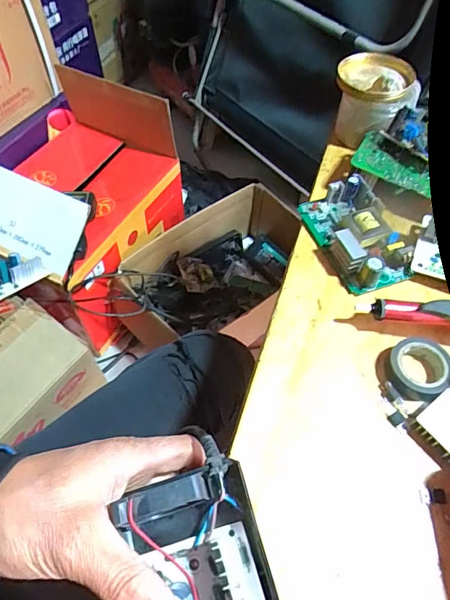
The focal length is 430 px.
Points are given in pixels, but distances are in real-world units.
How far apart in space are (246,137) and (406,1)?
46.0 centimetres

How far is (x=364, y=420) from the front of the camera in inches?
13.34

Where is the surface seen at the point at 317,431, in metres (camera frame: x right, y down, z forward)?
(0.072, 0.102, 0.337)

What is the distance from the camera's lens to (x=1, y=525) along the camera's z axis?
211mm

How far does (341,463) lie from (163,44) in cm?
134.6

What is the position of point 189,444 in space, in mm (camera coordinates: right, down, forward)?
(-22, 92, 277)

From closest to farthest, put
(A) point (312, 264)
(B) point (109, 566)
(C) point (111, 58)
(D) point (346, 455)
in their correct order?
(B) point (109, 566) → (D) point (346, 455) → (A) point (312, 264) → (C) point (111, 58)

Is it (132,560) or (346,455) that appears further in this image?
(346,455)

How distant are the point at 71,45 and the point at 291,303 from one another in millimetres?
1132

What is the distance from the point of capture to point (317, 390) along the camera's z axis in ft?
1.159

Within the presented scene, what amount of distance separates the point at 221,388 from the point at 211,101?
0.855 m

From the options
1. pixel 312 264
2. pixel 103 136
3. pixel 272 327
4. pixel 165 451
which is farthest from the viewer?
pixel 103 136

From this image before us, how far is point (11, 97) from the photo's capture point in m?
0.856

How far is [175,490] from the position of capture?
230 millimetres

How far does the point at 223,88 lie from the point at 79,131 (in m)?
0.358

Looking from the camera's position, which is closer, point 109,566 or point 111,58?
point 109,566

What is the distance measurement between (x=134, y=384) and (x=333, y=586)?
0.276 m

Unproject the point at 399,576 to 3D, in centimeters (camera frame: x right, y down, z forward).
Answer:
(11.3, 18.0, 28.0)

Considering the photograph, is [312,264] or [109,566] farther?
[312,264]

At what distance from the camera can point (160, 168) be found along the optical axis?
3.032 ft

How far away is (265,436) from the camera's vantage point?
0.331 m

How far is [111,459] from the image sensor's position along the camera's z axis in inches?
9.70

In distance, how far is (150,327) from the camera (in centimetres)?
94.8
